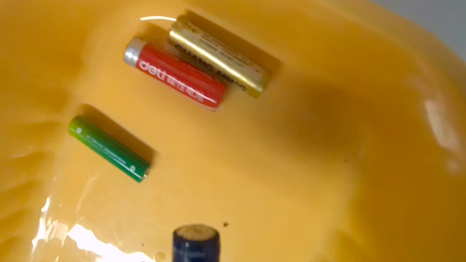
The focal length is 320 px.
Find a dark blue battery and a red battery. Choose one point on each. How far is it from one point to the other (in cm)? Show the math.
Dark blue battery: at (195, 261), depth ≈ 8.0 cm
Red battery: at (144, 56), depth ≈ 14.2 cm
Offset in the image plane ≈ 6.2 cm
Depth offset = 14.2 − 8.0 = 6.2 cm
Distance = √(offset in the image plane² + depth offset²) = √(6.2² + 6.2²) = 8.8 cm
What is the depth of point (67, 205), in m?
0.166
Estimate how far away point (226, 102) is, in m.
0.151
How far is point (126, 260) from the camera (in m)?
0.165
